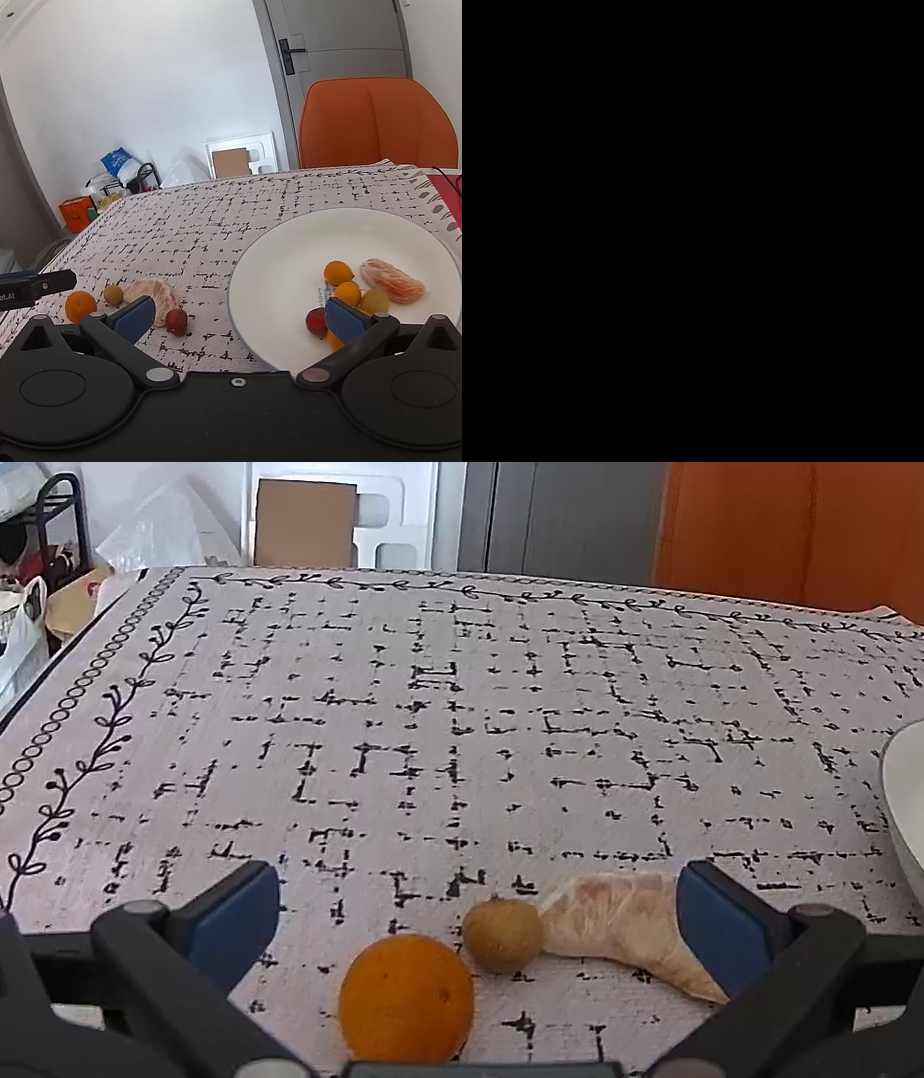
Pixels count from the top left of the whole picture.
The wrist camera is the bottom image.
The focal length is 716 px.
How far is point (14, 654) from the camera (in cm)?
127.5
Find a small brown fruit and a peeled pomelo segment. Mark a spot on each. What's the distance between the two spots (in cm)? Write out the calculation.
Small brown fruit: at (504, 932), depth ≈ 21.5 cm
Peeled pomelo segment: at (633, 929), depth ≈ 23.0 cm
Difference in the image plane ≈ 4.5 cm
Depth difference = 23.0 - 21.5 = 1.5 cm
Distance = √(difference in the image plane² + depth difference²) = √(4.5² + 1.5²) = 4.7 cm
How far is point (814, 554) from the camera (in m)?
0.77
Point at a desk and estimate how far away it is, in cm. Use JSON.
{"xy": [392, 714], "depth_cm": 34.2}
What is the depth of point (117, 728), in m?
0.31
